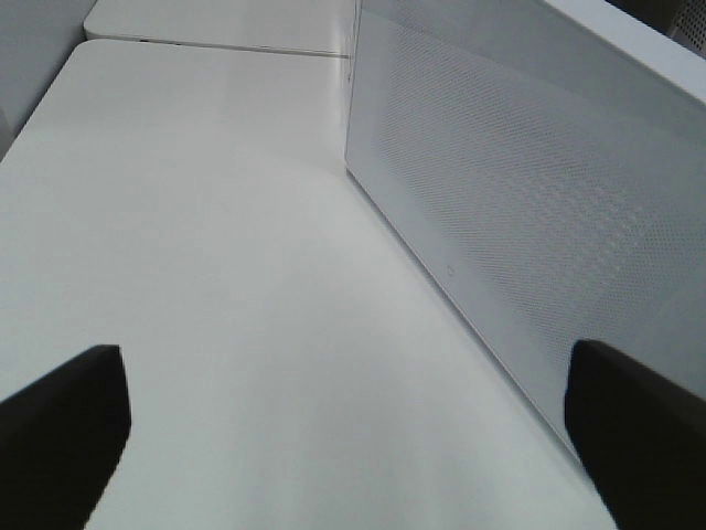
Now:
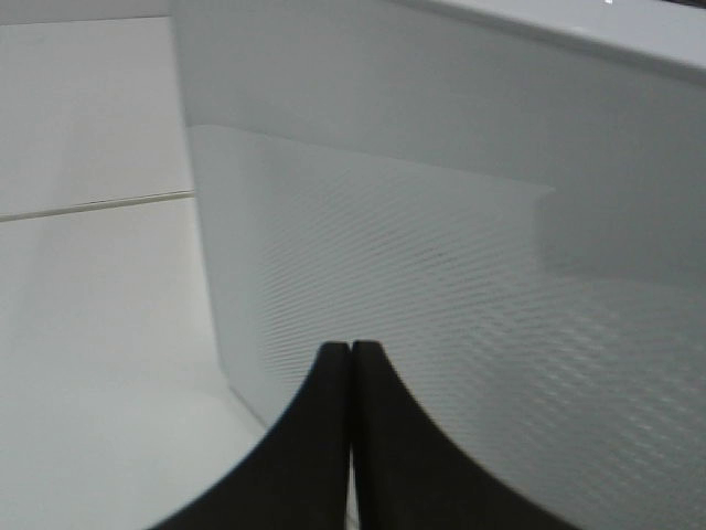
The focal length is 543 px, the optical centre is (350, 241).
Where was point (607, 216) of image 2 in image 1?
[527, 43]
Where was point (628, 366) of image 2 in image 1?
[524, 110]
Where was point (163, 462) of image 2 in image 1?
[290, 190]
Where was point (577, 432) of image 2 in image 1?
[503, 147]
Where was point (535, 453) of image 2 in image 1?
[486, 163]
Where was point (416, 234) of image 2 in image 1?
[457, 52]
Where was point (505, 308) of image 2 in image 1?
[487, 89]
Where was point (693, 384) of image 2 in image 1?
[542, 115]
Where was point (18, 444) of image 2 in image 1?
[209, 165]
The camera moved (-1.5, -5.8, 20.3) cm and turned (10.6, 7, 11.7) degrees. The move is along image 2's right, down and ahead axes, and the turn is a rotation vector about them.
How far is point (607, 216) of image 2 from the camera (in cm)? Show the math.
In image 1: (527, 43)
Lens distortion: small
With the camera's turn undone = (527, 43) rotated by (-10.6, -7, -11.7) degrees = (419, 132)
Shift in x = 419 - 607 = -188 px
Pixels from centre = 419 - 350 = 69 px
Depth = (focal length * move right - pixels from centre * move ahead) / shift = (543 * (-1.5) - 69 * 20.3) / (-188) = (-814.5 - 1400.7) / (-188) = -2215.2 / (-188) = 11.8 cm
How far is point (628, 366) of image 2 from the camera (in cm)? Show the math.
In image 1: (524, 110)
Lens distortion: small
With the camera's turn undone = (524, 110) rotated by (-10.6, -7, -11.7) degrees = (431, 191)
Shift in x = 431 - 628 = -197 px
Pixels from centre = 431 - 350 = 81 px
Depth = (focal length * move right - pixels from centre * move ahead) / shift = (543 * (-1.5) - 81 * 20.3) / (-197) = (-814.5 - 1644.3) / (-197) = -2458.8 / (-197) = 12.5 cm
